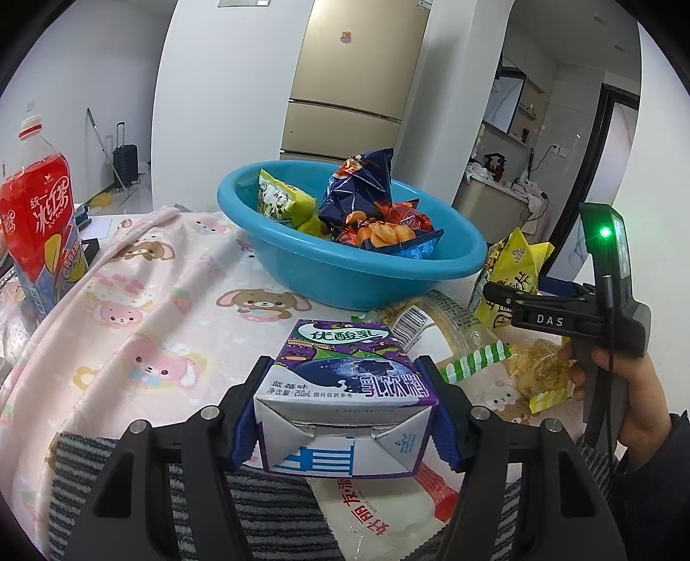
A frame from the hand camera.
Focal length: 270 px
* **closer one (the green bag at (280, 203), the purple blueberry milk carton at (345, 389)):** purple blueberry milk carton
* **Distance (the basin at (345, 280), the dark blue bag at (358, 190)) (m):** 0.11
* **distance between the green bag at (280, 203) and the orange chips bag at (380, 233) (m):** 0.11
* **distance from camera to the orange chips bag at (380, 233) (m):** 0.25
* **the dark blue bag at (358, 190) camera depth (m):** 0.27
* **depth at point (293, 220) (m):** 0.27
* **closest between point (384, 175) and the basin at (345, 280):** basin at (345, 280)
